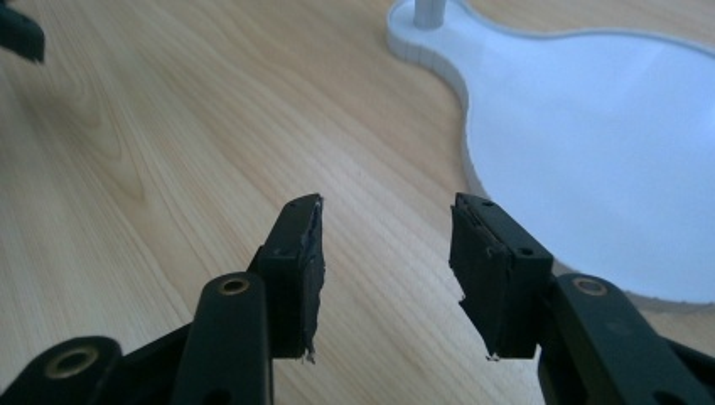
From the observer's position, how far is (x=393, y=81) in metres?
0.242

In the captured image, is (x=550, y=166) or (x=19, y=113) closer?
(x=550, y=166)

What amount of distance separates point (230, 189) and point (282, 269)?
15.6cm

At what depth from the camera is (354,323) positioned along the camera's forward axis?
0.173 m

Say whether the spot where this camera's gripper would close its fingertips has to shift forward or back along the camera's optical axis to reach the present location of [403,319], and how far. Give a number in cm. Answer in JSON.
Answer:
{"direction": "forward", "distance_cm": 5.9}

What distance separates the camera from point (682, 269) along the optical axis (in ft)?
0.512

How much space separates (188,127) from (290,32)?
106 mm

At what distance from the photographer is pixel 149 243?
0.670ft

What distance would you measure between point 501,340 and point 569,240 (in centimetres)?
11.3

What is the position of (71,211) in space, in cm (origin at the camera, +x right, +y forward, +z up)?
(-17.3, 22.0, -0.6)

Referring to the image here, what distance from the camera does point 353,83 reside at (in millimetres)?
245

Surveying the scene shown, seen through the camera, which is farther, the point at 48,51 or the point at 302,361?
the point at 48,51

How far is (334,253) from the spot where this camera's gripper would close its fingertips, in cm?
8.3

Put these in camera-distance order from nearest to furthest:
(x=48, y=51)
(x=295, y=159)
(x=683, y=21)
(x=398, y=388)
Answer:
(x=398, y=388), (x=295, y=159), (x=683, y=21), (x=48, y=51)

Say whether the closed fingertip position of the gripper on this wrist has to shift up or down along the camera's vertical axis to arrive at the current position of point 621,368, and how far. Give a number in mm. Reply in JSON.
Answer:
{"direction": "down", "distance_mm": 16}

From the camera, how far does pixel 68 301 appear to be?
7.60 inches

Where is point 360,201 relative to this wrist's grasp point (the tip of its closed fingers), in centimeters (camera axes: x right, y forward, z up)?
(-0.7, 9.1, 0.7)

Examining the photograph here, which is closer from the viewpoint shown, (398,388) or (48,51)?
(398,388)

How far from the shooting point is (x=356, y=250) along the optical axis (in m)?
0.190

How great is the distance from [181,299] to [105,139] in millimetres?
136

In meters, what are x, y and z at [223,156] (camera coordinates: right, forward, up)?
(-0.083, 0.228, 0.029)

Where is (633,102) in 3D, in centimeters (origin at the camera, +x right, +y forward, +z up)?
(15.3, 20.1, 5.5)

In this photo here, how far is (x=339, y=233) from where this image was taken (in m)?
0.195

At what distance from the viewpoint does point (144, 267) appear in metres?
0.198

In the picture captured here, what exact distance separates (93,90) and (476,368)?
31.3 cm

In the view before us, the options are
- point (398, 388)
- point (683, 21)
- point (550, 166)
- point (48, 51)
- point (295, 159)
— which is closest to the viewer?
point (398, 388)

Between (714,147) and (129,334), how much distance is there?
1.008ft
